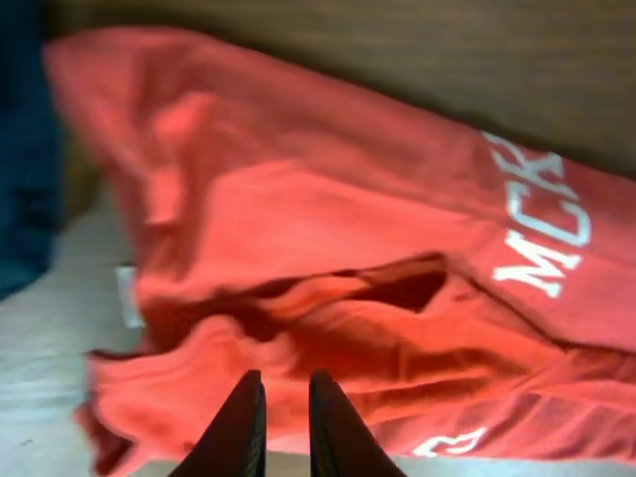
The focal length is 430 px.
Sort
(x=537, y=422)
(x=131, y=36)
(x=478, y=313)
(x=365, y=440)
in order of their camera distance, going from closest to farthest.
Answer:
(x=365, y=440)
(x=131, y=36)
(x=478, y=313)
(x=537, y=422)

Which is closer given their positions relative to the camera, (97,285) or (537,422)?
(97,285)

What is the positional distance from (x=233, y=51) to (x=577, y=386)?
0.233 meters

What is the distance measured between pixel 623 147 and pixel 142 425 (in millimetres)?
256

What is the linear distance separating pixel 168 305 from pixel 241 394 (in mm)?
107

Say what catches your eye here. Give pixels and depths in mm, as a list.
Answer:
- rumpled shirt (330, 213): 160 mm

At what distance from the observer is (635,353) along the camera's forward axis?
0.779ft

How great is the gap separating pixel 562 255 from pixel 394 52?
0.110m

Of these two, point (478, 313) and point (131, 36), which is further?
point (478, 313)

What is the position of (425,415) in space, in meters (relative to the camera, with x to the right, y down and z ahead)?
(0.057, 0.094, 0.231)

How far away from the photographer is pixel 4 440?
22.9 centimetres

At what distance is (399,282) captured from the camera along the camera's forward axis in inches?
7.46

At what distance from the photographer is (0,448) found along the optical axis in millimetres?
230

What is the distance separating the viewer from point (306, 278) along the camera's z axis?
18.3 cm

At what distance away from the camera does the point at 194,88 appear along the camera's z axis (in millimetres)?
143

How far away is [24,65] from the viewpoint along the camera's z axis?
144 millimetres

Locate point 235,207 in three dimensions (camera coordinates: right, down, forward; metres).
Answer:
(-0.029, -0.011, 0.151)

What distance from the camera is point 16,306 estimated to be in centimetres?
19.8
